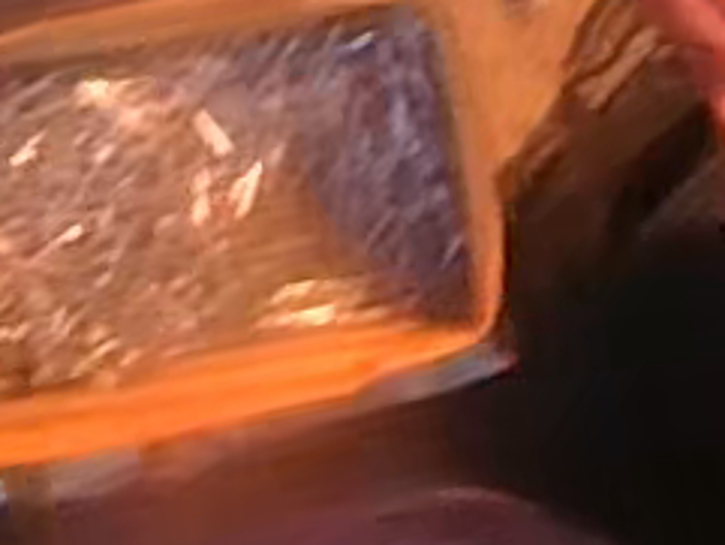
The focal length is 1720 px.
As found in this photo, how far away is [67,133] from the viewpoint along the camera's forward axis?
53.0 centimetres

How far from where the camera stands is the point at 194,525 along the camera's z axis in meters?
0.611

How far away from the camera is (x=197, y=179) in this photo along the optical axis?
21.47 inches

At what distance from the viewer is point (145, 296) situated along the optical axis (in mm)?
543

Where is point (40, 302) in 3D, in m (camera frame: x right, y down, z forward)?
(-0.099, 0.009, 0.537)

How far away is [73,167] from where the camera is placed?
0.531 m

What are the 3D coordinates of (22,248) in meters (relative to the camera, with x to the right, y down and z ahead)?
(-0.104, -0.008, 0.534)

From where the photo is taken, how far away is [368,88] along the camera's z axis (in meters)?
0.545

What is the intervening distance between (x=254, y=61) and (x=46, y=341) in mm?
108

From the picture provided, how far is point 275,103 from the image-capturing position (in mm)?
539

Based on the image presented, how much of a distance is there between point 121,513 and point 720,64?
0.954ft

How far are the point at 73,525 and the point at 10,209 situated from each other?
0.127 metres

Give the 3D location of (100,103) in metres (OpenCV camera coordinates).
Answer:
(-0.080, -0.052, 0.529)

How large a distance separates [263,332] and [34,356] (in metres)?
0.071

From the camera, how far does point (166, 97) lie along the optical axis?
0.531 meters

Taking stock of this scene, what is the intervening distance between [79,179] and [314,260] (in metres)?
0.081

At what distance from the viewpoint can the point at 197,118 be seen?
0.536 metres

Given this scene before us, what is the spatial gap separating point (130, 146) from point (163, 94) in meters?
0.019
